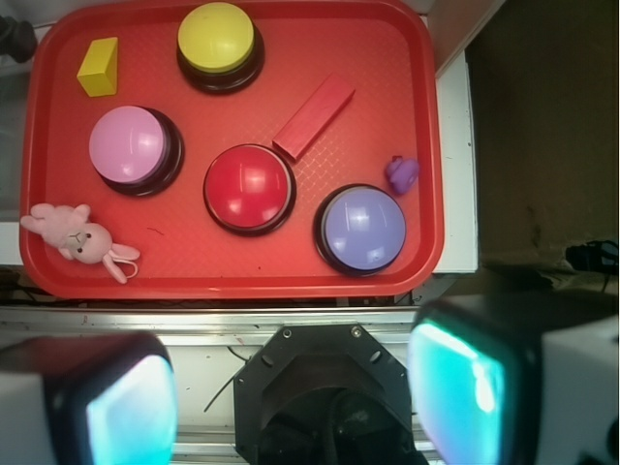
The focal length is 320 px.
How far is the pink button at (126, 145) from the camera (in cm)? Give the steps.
Real size ~ 6.8 cm
Edge pixels: (126, 107), (126, 182)
Size in pixels = 182 - 107 = 75 px
Distance from the camera = focal length * real size / size in pixels = 320 * 6.8 / 75 = 29.0 cm
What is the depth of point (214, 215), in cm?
29.1
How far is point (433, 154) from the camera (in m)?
0.307
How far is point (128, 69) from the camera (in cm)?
31.4
